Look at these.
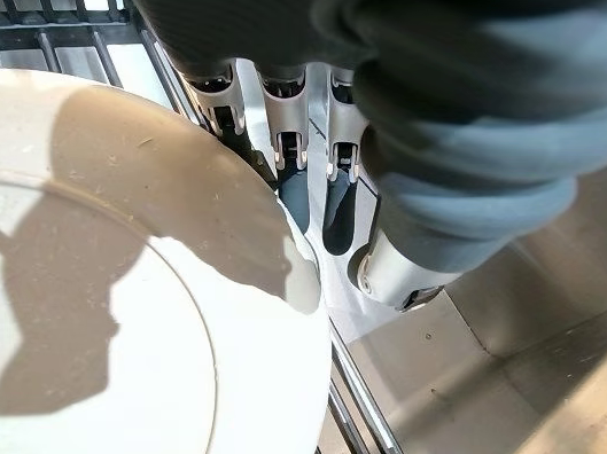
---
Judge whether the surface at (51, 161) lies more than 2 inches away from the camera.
yes
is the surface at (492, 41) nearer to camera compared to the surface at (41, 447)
yes
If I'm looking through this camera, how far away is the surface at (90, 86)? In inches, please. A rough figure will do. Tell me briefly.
Roughly 4 inches.
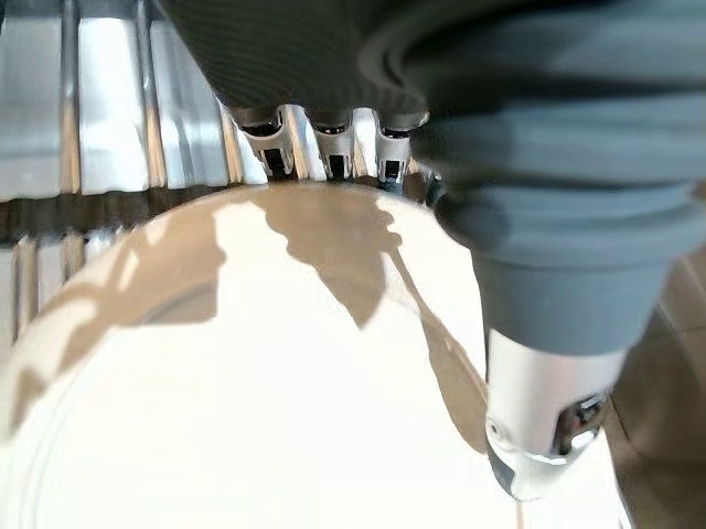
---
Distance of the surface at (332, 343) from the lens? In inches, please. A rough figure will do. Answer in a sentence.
It's 6 inches away.
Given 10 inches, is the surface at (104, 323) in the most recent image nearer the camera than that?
yes
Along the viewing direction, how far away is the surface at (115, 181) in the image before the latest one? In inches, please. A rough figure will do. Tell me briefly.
About 4 inches.
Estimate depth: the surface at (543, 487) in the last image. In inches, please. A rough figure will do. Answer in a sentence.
The camera is 3 inches from the surface at (543, 487) in the last image.
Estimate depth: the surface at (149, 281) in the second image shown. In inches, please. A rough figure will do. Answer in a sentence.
It's roughly 5 inches from the lens.
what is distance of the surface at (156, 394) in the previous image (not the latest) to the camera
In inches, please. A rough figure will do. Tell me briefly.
About 4 inches from the camera.
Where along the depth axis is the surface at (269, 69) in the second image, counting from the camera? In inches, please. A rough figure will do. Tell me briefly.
3 inches, roughly.
